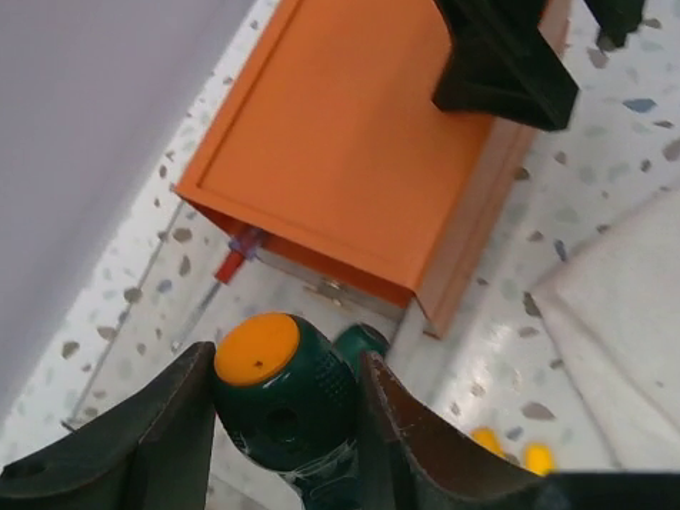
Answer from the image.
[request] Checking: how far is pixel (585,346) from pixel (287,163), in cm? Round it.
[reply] It comes to 23 centimetres.
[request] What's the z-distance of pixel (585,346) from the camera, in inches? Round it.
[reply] Estimated at 15 inches.
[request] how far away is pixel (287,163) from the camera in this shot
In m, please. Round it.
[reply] About 0.32 metres.
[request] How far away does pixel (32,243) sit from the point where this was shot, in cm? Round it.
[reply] The camera is 49 centimetres from pixel (32,243).
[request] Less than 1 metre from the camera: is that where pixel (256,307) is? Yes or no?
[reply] Yes
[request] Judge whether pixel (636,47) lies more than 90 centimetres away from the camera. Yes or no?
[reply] No
